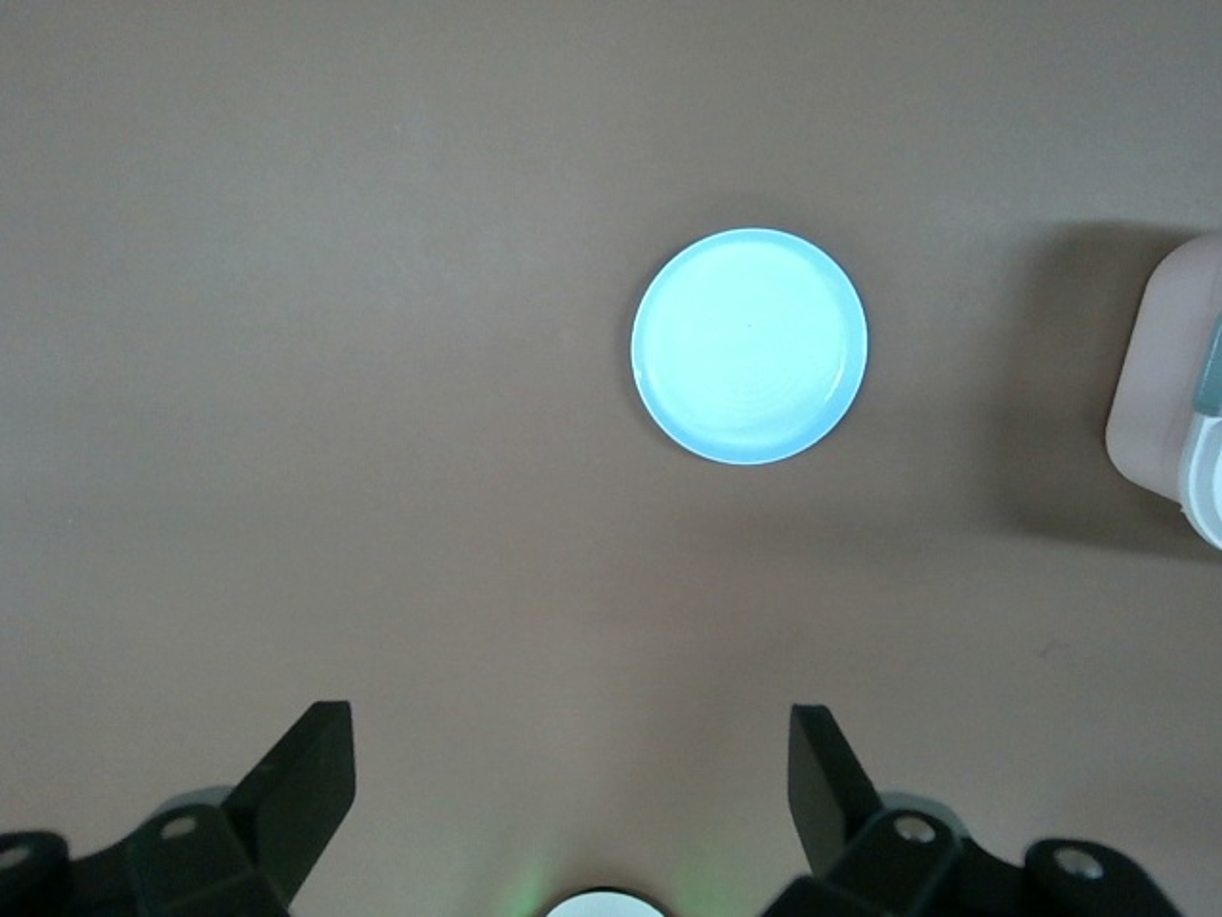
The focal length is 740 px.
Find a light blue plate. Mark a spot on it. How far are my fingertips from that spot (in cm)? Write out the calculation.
Where the fingertips would meet: at (570, 746), depth ≈ 16.4 cm
Light blue plate: at (749, 333), depth ≈ 59.2 cm
Ahead = object depth − fingertip depth = 59.2 − 16.4 = 42.8 cm
Right of the fingertips ≈ 11.6 cm
Down from the fingertips ≈ -16.9 cm
Distance = √(ahead² + right² + down²) = √(42.8² + 11.6² + (-16.9)²) = 47.5 cm
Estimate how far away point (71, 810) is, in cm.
73.0
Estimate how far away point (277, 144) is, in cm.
58.9
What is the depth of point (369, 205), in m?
0.595
